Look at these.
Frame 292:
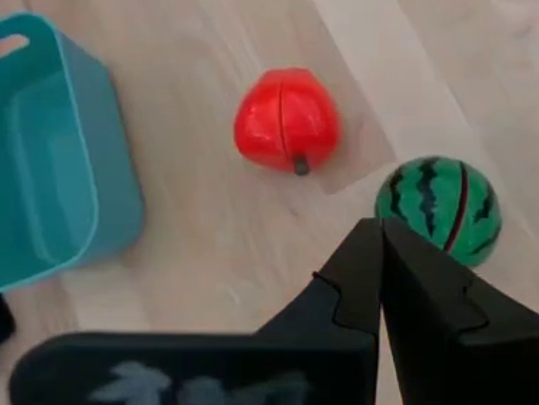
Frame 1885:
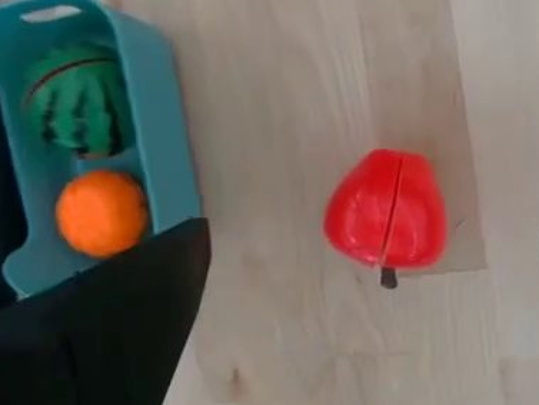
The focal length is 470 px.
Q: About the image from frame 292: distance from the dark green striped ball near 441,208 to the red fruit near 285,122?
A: roughly 8.8 centimeters
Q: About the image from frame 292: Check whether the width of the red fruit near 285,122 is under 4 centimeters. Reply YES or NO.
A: NO
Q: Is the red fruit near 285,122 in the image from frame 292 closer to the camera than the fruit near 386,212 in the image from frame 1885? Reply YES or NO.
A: NO
